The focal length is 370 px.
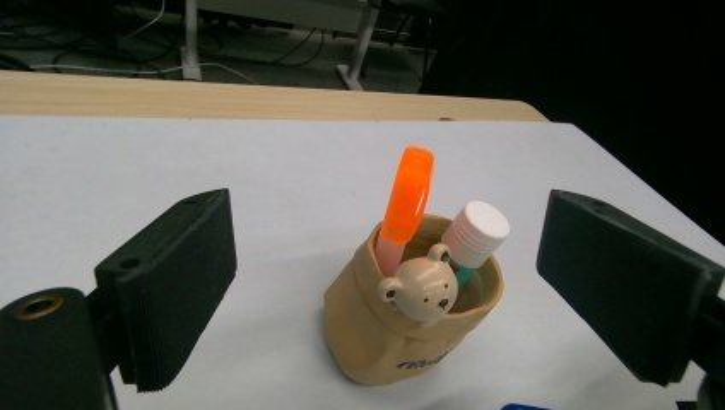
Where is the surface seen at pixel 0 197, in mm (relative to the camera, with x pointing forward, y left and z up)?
(229, 224, 5)

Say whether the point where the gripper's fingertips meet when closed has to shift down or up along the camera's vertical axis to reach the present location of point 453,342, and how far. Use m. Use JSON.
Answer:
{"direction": "down", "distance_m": 0.071}

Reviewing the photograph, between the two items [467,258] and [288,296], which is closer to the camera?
[467,258]

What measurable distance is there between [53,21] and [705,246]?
2.084 m

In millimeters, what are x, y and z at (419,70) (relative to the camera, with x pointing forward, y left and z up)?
(2180, -337, 791)

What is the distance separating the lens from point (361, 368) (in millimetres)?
201

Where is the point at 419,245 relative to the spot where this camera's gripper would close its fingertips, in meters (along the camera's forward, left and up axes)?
(0.121, -0.026, -0.023)

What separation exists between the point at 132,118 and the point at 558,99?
1103 millimetres

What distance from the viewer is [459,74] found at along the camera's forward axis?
1351 mm

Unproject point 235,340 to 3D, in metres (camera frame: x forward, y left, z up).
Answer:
(0.211, 0.073, -0.078)

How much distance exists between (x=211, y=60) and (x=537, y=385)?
5.641ft

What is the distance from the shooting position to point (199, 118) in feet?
1.114

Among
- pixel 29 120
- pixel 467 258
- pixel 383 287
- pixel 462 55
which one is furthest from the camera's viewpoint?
pixel 462 55

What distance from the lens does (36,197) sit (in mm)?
236

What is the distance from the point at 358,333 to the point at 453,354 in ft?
0.293

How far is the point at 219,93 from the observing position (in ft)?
1.346

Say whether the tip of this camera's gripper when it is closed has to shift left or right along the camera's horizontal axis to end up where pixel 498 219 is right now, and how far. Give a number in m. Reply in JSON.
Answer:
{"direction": "right", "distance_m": 0.059}

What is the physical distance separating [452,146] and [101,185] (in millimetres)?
349

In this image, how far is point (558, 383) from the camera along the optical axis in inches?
10.15

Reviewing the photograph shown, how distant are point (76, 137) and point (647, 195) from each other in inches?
25.78

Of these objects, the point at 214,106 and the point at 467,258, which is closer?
the point at 467,258

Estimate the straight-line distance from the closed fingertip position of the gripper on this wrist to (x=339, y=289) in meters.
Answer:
0.113

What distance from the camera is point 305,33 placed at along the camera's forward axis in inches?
81.81

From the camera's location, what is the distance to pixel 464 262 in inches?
7.48

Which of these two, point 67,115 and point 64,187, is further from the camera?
point 67,115

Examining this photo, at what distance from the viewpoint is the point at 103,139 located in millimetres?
288

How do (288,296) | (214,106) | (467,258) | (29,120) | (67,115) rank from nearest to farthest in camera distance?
(467,258), (288,296), (29,120), (67,115), (214,106)
